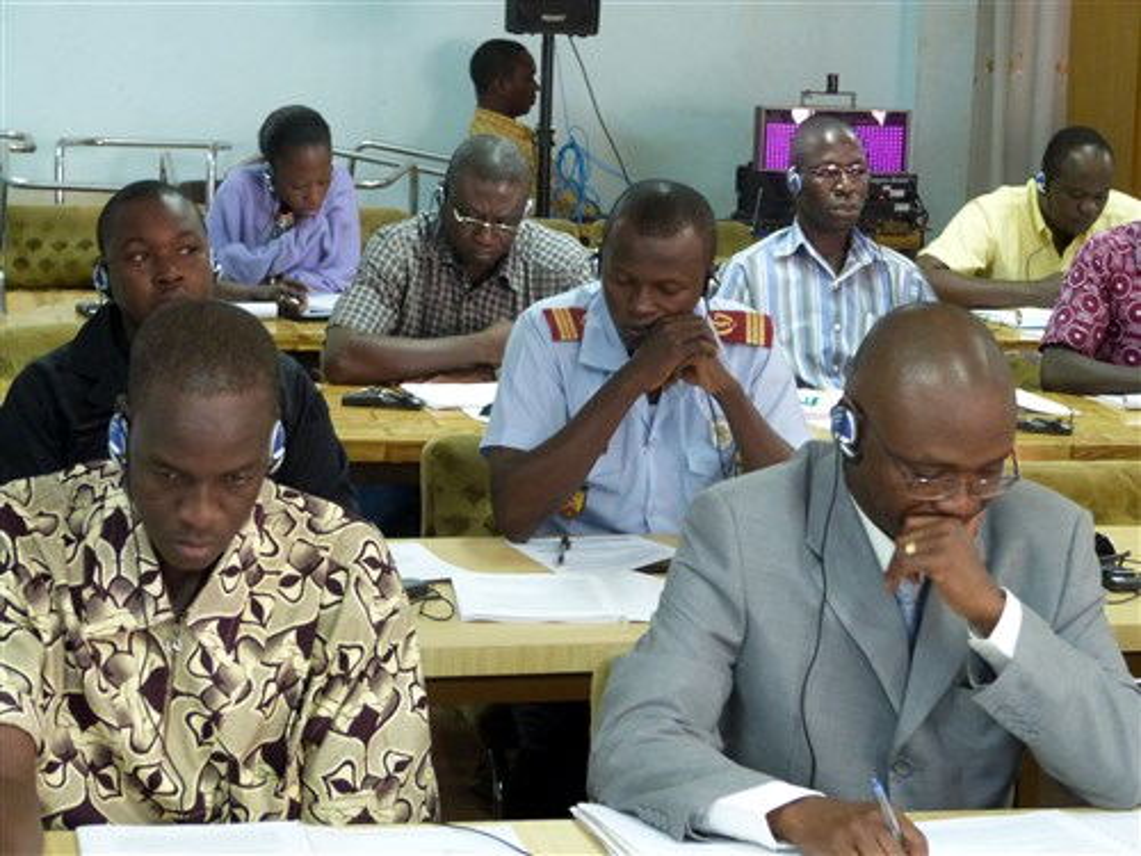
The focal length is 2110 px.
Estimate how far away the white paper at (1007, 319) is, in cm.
684.2
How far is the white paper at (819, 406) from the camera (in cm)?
520.3
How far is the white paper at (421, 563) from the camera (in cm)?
355.9
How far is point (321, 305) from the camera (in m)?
6.578
